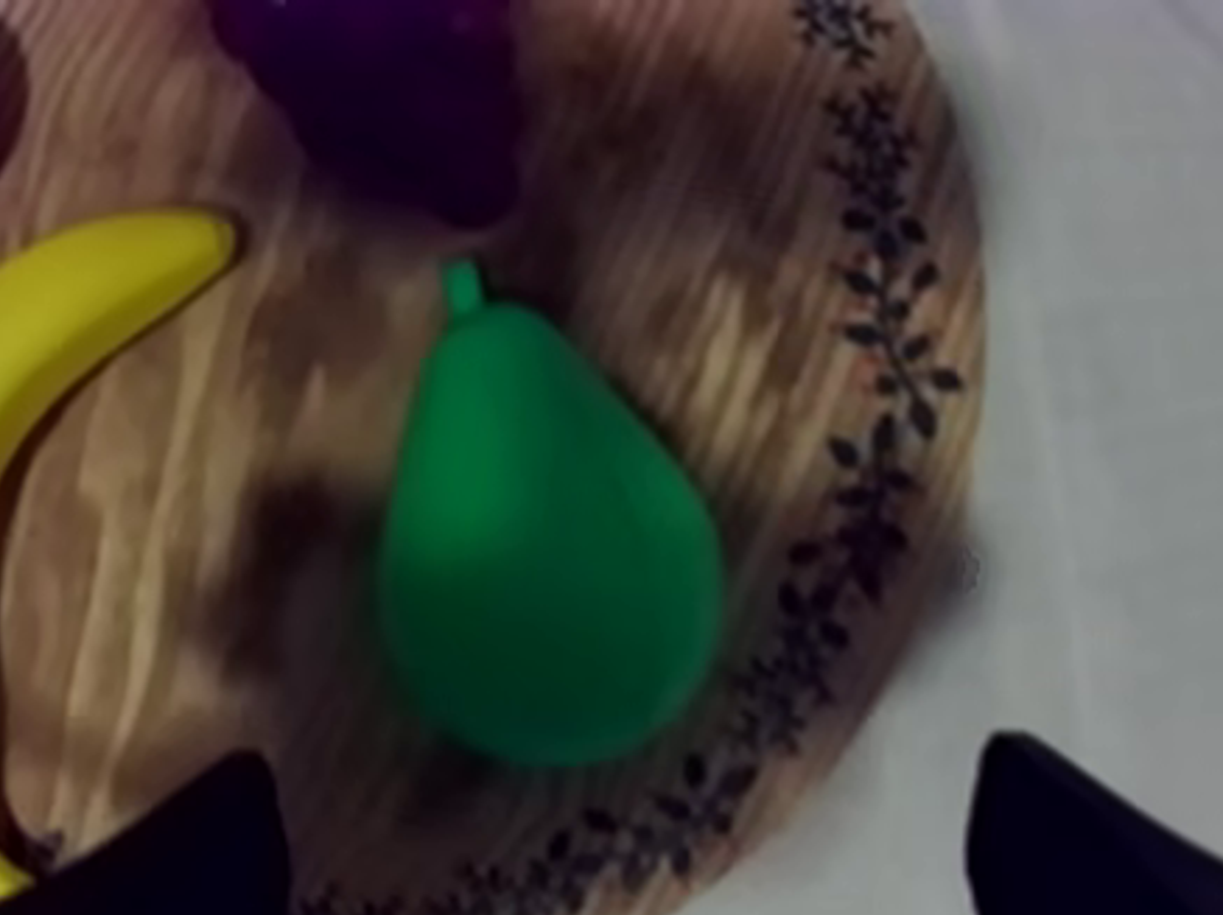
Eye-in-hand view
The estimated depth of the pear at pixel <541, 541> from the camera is 17.1 centimeters.
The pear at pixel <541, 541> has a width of 5.9 centimeters.
